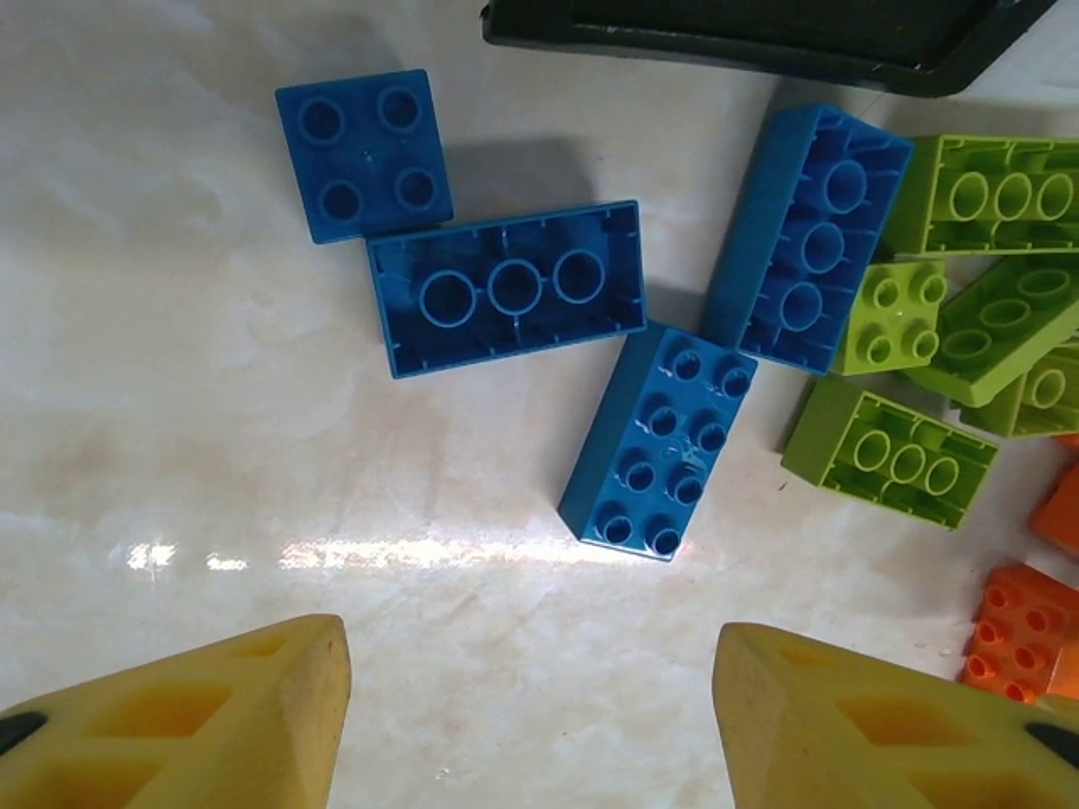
The real width of the glossy blue studded brick seen at column 826, row 172 is roughly 38 millimeters.
Judging from the image, the glossy blue studded brick seen at column 826, row 172 is about 63 millimeters long.
The maximum extent of the blue lego seen at column 676, row 391 is roughly 61 millimeters.
Out of the blue lego seen at column 676, row 391 and the green lego seen at column 860, row 445, the one further from the camera is the green lego.
Side to side, the width of the green lego seen at column 860, row 445 is about 30 millimeters.
The true width of the blue lego seen at column 676, row 391 is 36 millimeters.
